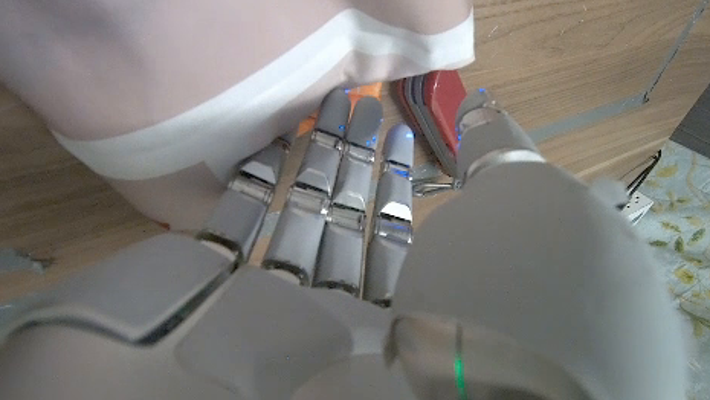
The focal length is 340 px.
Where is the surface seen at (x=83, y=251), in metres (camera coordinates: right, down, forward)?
(-0.142, 0.025, 0.184)

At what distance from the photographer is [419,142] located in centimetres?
26.2

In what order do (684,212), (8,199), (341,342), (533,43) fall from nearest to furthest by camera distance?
1. (341,342)
2. (8,199)
3. (533,43)
4. (684,212)

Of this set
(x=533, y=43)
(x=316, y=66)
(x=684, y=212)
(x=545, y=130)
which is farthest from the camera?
(x=684, y=212)

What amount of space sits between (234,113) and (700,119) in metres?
2.018

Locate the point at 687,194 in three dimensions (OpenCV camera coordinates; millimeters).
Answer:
(668, -9, 651)

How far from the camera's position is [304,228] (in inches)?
4.26

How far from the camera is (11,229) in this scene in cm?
16.2

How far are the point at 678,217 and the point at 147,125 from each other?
0.871 metres

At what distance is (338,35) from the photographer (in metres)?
0.133

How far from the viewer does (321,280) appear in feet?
0.334

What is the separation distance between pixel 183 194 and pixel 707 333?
64.7 centimetres

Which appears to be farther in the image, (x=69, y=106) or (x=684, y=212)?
(x=684, y=212)

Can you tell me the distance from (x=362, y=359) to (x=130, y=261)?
0.048 m

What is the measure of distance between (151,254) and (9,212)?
0.142 meters

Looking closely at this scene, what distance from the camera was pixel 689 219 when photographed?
0.626m

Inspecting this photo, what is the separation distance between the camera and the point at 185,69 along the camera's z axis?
4.46 inches

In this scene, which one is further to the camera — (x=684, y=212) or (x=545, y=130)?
(x=684, y=212)

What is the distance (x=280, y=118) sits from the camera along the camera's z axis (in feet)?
0.438

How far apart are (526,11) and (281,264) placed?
9.65 inches

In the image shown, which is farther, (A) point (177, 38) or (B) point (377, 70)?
(B) point (377, 70)

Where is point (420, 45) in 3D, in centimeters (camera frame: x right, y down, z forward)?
(2.8, -6.1, 14.6)

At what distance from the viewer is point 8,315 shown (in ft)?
0.606
